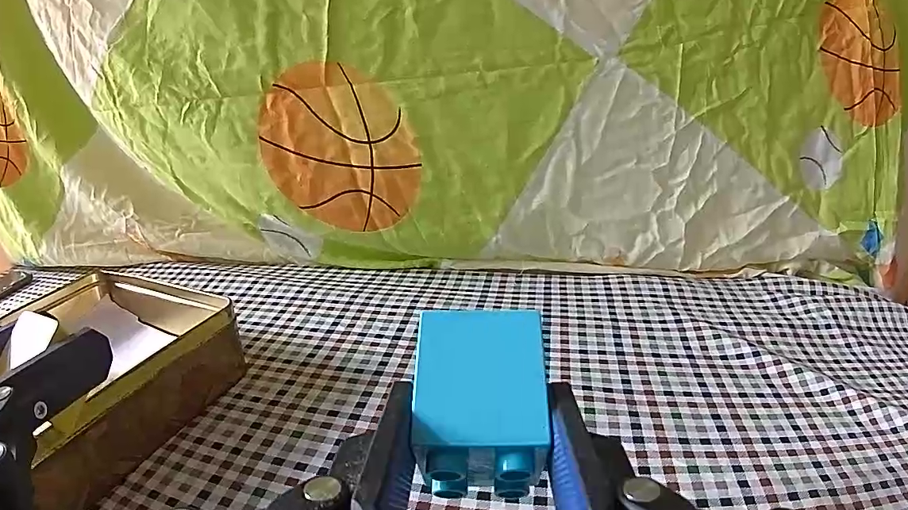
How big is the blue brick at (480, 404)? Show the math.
True size: about 4.5 cm
Edge pixels: (480, 309), (480, 486)
Size in the image = 486 - 309 = 177 px
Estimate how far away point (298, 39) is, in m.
0.379
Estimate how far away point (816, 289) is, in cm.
40.7
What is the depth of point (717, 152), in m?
0.414
